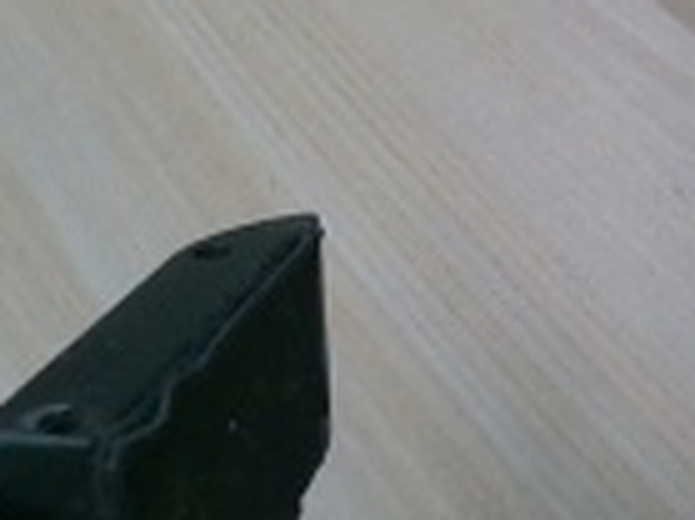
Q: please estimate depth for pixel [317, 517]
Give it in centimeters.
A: 15 cm
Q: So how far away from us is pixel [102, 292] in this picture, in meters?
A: 0.18 m
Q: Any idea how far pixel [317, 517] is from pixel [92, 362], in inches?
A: 3 in
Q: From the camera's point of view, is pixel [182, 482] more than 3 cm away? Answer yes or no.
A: yes
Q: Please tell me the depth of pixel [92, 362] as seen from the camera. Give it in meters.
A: 0.08 m
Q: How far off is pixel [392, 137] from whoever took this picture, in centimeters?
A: 18 cm
